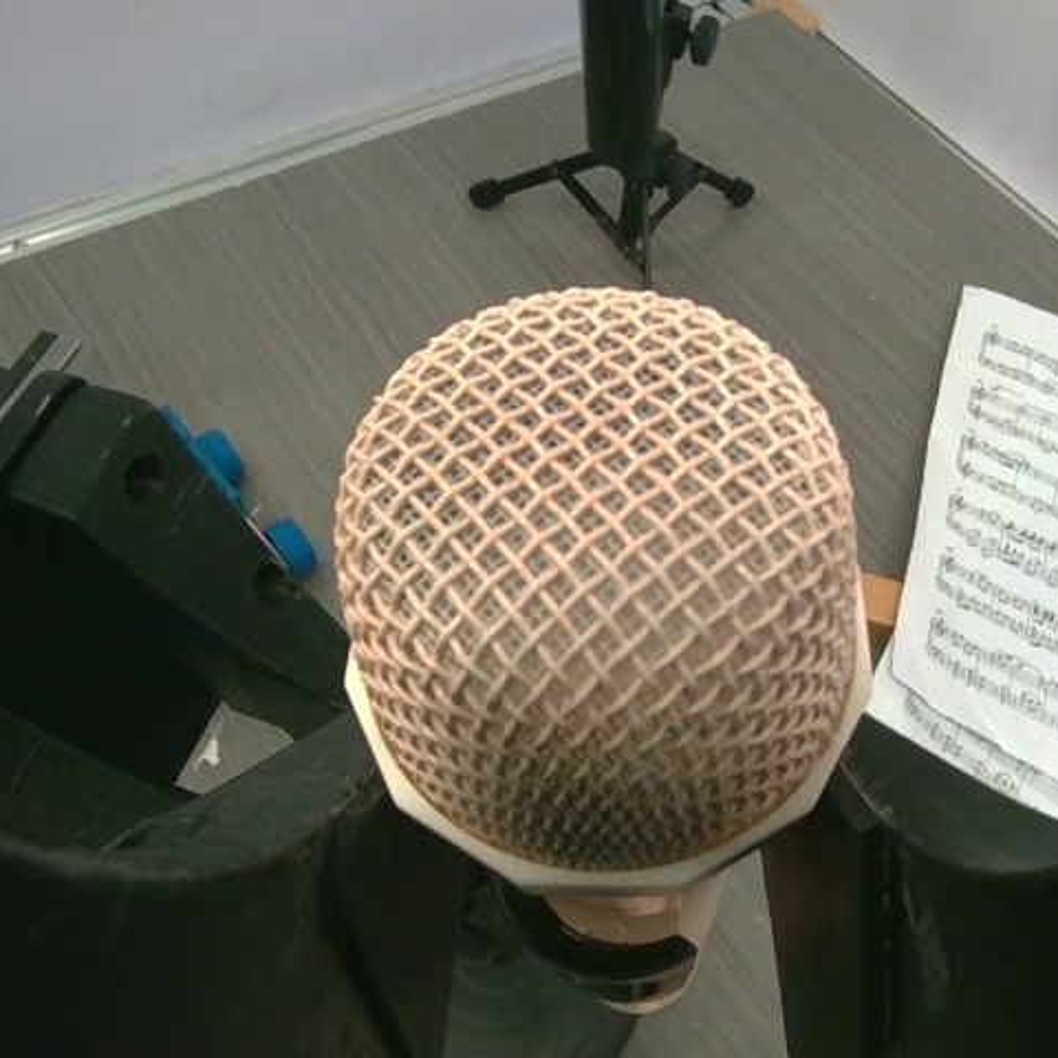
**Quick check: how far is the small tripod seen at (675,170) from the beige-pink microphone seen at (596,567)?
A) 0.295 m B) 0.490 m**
B

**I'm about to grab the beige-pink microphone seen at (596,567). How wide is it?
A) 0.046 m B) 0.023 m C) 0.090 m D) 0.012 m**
A

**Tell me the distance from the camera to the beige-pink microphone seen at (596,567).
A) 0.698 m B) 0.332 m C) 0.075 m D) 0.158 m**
C

